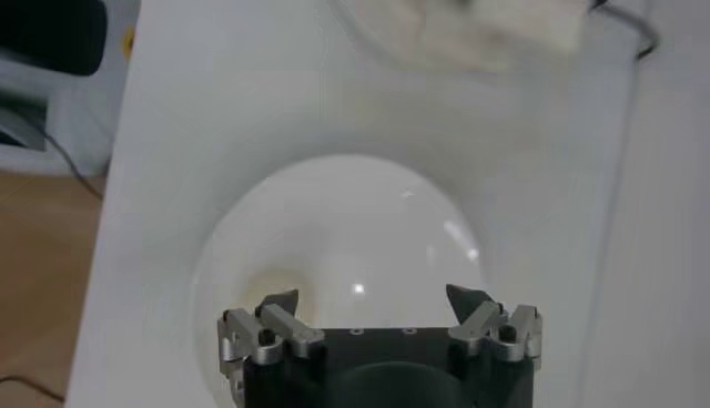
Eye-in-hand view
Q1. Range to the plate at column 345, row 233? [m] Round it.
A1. That's 0.39 meters.

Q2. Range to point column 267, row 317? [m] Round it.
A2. That's 0.17 meters.

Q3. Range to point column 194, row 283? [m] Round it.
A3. That's 0.34 meters.

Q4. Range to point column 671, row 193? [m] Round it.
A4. That's 0.52 meters.

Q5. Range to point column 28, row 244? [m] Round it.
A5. That's 0.93 meters.

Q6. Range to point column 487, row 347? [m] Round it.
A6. That's 0.15 meters.

